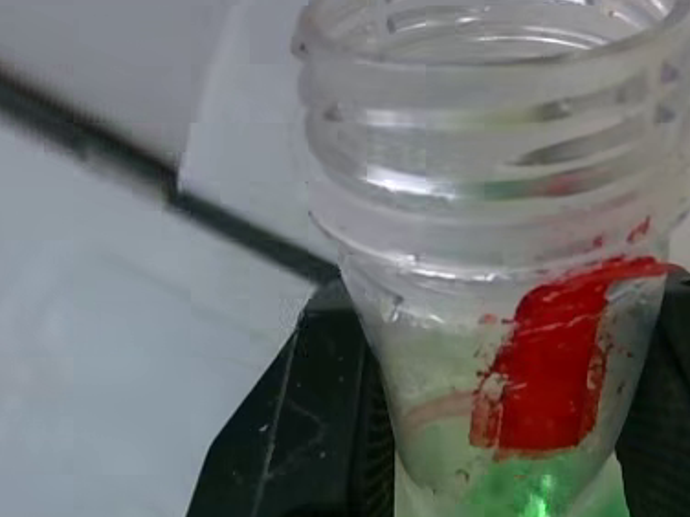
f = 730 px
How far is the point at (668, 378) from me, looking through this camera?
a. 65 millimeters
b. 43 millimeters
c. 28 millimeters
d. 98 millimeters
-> a
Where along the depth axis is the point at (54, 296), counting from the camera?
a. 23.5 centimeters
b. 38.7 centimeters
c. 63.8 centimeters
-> b
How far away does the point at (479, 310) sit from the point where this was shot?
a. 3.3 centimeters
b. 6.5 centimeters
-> b
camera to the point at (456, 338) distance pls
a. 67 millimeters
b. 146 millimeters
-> a
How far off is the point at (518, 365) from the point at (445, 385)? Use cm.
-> 0.8 centimeters
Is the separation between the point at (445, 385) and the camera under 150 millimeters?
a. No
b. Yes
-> b
